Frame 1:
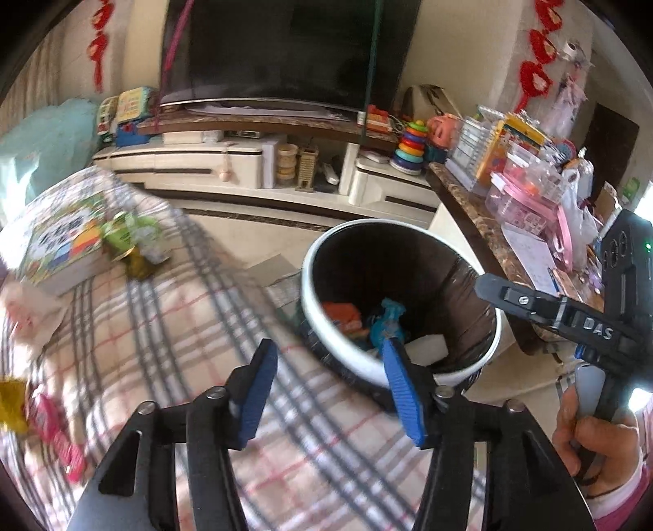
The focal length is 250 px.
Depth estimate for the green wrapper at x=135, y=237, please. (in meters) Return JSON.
{"result_m": 0.192}
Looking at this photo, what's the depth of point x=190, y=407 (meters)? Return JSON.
{"result_m": 0.070}
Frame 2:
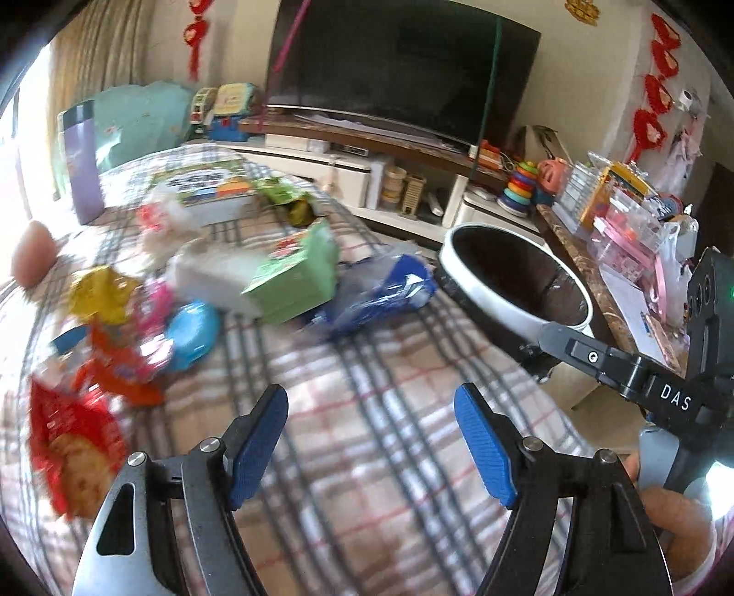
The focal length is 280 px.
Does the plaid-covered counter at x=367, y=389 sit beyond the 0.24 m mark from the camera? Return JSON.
{"result": false}
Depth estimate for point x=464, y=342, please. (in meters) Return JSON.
{"result_m": 0.224}
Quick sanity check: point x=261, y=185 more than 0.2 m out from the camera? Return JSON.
{"result": true}
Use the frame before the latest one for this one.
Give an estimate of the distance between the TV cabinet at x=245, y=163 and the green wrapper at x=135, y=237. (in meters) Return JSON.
{"result_m": 0.931}
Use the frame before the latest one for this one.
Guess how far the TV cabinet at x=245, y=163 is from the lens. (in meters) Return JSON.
{"result_m": 0.976}
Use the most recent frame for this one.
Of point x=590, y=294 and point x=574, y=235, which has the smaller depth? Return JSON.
{"result": "point x=590, y=294"}
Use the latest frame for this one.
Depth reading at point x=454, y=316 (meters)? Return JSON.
{"result_m": 0.243}
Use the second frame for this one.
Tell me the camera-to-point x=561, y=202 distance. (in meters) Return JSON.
{"result_m": 0.721}
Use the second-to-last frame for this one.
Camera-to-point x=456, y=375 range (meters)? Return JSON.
{"result_m": 0.161}
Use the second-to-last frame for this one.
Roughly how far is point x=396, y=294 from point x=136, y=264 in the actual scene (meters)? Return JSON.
{"result_m": 0.327}
